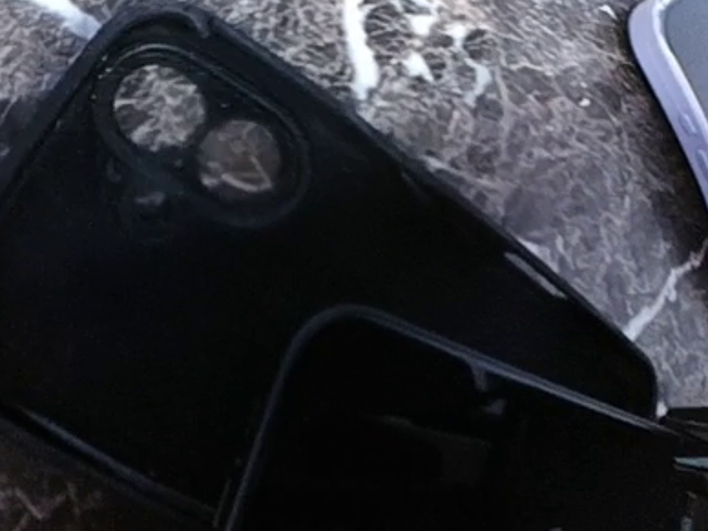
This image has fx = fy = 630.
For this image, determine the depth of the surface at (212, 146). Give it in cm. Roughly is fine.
11

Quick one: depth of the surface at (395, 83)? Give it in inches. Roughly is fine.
5

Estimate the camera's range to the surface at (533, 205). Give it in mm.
142

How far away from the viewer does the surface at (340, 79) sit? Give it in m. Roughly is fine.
0.12

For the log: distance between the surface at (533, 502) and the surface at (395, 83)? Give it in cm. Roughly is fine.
9

